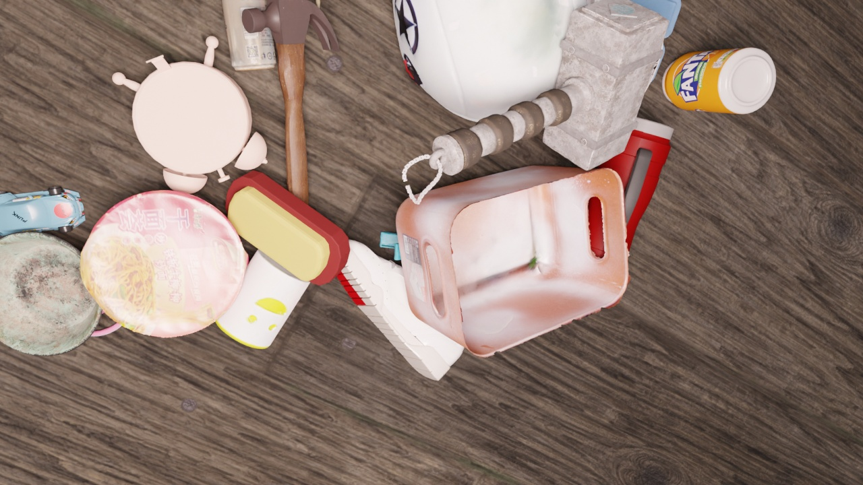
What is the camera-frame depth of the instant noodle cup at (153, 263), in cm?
76.9
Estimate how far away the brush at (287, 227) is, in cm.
76.8
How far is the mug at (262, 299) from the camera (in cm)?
80.7
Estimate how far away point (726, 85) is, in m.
0.77
